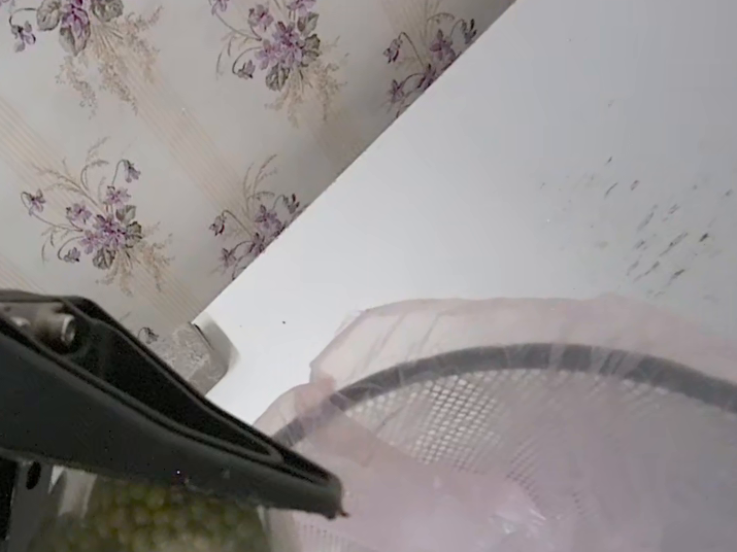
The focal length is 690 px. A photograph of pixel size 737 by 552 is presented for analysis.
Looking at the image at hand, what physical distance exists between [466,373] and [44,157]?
0.49 m

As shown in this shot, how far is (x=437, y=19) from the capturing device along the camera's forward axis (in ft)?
2.57

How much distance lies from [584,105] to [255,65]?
27.3 centimetres

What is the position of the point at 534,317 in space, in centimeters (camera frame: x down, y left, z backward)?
(1.4, -4.8, -24.5)

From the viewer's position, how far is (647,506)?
254mm

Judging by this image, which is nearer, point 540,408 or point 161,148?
point 540,408

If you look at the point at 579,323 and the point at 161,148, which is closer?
the point at 579,323

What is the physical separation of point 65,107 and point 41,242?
0.12 meters

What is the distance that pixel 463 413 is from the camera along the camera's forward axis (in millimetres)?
264

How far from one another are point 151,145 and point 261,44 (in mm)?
129

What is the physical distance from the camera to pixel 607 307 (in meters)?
0.24

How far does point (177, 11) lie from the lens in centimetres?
61.6

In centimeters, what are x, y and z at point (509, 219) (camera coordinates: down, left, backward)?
(-3.6, -10.0, -62.3)

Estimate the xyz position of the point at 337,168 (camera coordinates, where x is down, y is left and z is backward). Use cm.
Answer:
(-10.5, 4.1, -80.1)

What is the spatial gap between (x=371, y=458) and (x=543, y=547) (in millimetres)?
85

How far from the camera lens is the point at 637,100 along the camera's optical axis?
642 millimetres

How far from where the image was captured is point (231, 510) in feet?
0.39

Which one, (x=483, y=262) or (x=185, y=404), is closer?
(x=185, y=404)

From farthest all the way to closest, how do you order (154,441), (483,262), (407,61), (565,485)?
1. (407,61)
2. (483,262)
3. (565,485)
4. (154,441)

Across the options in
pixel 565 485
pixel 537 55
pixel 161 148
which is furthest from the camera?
pixel 537 55

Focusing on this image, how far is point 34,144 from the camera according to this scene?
58.5 centimetres

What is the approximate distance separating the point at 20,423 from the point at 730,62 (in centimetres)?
62.0

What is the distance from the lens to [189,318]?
77.9 centimetres
